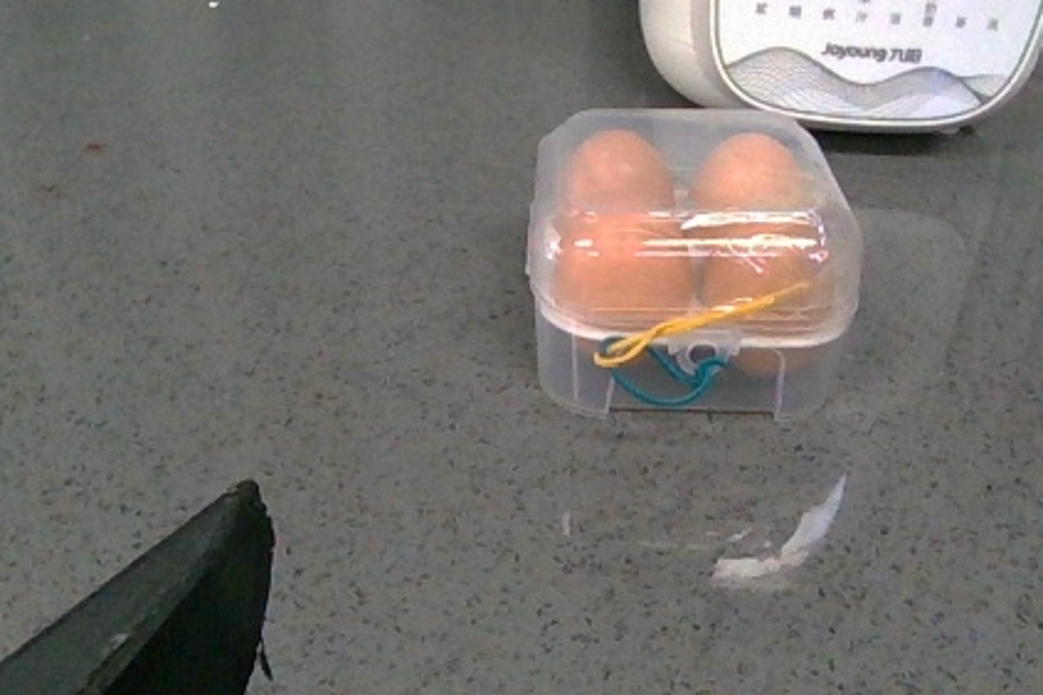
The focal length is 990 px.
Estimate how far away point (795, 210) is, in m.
0.295
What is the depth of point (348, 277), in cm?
37.3
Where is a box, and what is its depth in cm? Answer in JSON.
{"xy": [696, 242], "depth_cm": 28.9}
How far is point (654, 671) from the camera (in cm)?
23.0
